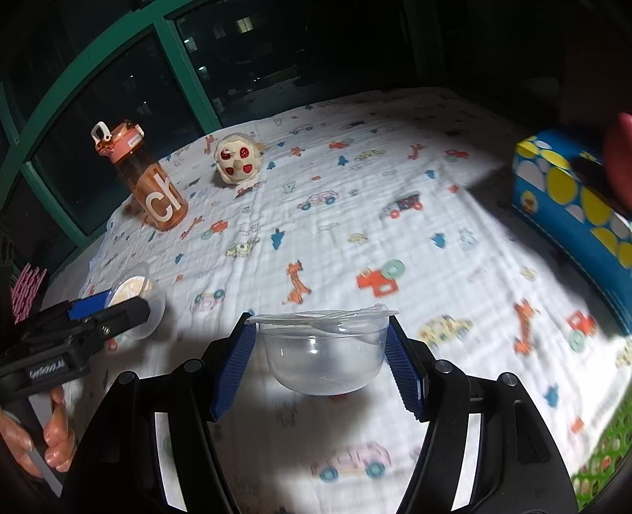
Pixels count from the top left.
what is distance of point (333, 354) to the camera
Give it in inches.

Looks like 3.4 inches.

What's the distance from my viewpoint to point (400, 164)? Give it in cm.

Roughly 31.1 centimeters.

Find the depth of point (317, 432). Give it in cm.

The depth is 14.0 centimeters.

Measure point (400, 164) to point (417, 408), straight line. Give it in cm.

Approximately 31.6 centimeters.

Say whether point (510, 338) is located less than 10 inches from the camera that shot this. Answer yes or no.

Yes

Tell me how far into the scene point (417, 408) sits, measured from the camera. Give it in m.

0.062 meters.

